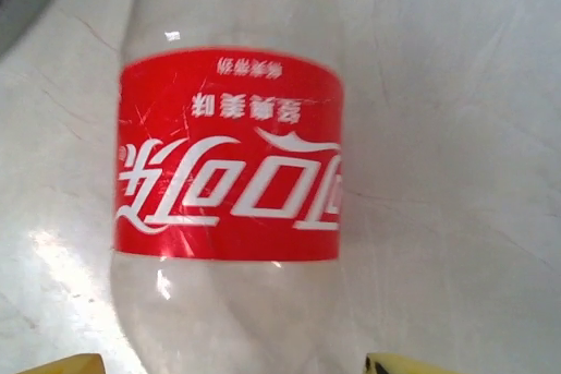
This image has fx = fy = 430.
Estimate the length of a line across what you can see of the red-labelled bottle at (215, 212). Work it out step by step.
Real size ≈ 5.5 cm
Edges: (114, 212), (338, 214)
Size in pixels = √((338 - 114)² + (214 - 212)²) = 224 px
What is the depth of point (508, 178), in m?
0.13
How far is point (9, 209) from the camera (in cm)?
18.2
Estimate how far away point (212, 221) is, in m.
0.09
